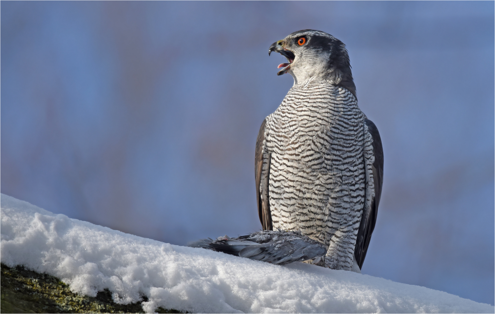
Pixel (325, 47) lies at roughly 87cm from the camera.
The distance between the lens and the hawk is 77cm.
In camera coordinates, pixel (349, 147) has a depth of 78cm.
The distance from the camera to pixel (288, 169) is 79cm.
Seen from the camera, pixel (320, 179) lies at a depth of 77cm.
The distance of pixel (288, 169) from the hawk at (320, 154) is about 6cm.
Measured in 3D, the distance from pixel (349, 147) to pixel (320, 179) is 8cm.
